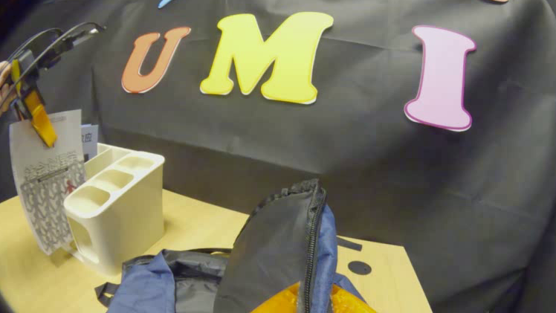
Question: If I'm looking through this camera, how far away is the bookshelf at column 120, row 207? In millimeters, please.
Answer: Roughly 339 millimeters

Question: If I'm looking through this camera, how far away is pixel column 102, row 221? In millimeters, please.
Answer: Roughly 292 millimeters

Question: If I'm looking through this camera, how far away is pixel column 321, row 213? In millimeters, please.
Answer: Roughly 155 millimeters

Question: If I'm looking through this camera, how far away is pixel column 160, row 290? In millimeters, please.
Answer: Roughly 285 millimeters

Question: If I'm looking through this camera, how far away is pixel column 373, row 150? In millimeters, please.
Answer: Roughly 532 millimeters

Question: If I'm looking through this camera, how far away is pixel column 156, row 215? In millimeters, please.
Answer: Roughly 466 millimeters

